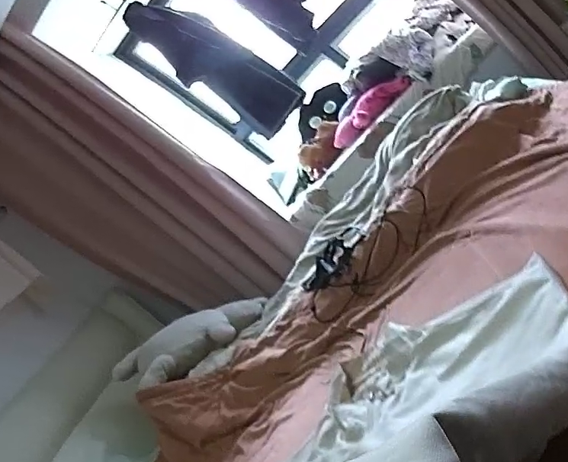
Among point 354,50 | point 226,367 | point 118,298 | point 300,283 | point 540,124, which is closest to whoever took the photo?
point 540,124

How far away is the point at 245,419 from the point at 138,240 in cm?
126.0

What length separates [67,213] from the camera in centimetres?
219.8

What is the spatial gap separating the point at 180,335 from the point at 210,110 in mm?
1796

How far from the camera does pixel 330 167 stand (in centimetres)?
222.8

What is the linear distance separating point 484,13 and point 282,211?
4.116ft

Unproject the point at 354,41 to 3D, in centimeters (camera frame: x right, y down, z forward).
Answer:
(40.0, -117.4, 266.8)

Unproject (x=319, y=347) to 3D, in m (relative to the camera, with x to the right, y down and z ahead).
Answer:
(0.084, 0.272, 1.074)

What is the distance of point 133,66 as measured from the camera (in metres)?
2.955

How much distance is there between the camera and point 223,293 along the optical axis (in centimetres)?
218.3

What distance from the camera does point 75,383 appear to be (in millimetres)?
1776

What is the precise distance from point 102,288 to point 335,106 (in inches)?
60.27

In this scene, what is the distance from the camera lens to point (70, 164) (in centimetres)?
209.5

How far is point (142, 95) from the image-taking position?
270.6 centimetres

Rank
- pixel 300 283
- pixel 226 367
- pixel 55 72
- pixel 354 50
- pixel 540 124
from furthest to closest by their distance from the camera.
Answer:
pixel 354 50 → pixel 55 72 → pixel 300 283 → pixel 226 367 → pixel 540 124

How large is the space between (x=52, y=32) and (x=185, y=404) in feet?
6.797

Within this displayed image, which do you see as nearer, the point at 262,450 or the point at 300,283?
the point at 262,450

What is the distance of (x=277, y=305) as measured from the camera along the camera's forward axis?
1.697m

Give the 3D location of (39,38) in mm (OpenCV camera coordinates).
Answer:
(-1228, -1081, 2051)

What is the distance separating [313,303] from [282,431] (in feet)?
1.228

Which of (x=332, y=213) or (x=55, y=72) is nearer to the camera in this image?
(x=332, y=213)

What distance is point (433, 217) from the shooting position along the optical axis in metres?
0.996

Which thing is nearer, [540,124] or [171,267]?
[540,124]
